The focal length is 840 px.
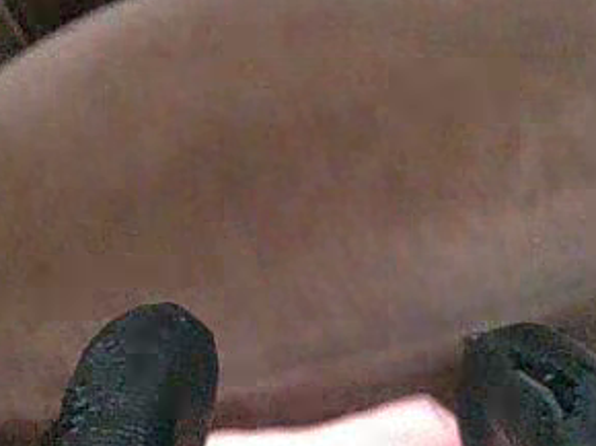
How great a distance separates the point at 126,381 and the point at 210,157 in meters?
0.327

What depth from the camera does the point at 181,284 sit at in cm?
35.1

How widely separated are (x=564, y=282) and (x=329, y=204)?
9.8cm

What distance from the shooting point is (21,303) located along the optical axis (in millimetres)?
373

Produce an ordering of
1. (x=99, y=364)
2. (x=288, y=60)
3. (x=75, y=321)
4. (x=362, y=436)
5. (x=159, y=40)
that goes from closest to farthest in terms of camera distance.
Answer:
1. (x=99, y=364)
2. (x=362, y=436)
3. (x=75, y=321)
4. (x=288, y=60)
5. (x=159, y=40)

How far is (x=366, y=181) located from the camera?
0.358m

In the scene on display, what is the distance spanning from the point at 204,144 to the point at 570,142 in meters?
0.166

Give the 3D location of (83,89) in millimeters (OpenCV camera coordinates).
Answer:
(-126, -78, 493)

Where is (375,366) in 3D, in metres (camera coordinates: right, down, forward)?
(0.030, 0.056, 0.326)

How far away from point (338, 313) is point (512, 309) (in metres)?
0.067

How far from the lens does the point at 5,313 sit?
1.224 ft

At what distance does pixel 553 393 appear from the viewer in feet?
0.252

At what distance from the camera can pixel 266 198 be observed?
14.46 inches

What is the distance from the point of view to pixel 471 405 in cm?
9.7

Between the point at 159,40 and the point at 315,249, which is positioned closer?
the point at 315,249

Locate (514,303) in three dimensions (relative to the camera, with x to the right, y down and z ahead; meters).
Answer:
(0.082, 0.031, 0.321)

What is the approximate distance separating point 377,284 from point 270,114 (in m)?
0.120

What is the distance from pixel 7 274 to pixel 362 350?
0.570 feet

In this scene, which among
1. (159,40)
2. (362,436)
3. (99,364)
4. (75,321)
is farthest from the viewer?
(159,40)

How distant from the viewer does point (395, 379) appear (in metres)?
0.326

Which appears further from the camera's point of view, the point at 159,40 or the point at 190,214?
the point at 159,40

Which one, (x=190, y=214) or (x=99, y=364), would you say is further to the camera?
(x=190, y=214)

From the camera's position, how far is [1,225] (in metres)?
0.411
